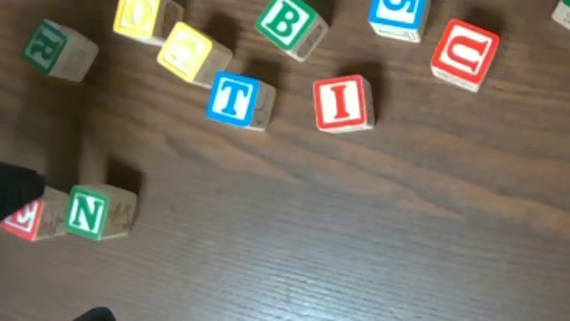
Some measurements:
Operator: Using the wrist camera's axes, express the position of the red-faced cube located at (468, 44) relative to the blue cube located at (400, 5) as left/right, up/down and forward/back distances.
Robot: 37 millimetres to the right; 24 millimetres down; 9 millimetres back.
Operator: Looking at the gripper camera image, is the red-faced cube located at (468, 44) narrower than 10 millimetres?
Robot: No.
